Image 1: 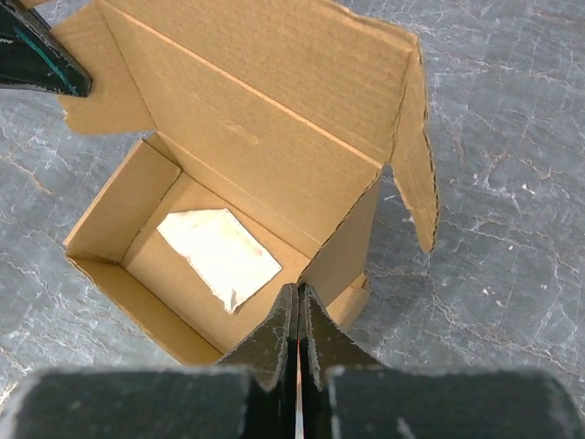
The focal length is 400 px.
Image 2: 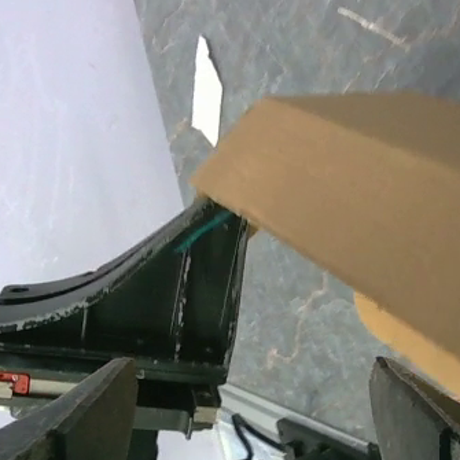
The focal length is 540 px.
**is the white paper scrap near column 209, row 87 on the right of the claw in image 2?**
no

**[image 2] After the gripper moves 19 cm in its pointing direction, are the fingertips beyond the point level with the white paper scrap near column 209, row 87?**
no

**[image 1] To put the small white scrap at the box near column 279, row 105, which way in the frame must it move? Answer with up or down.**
up

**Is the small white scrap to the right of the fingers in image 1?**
no

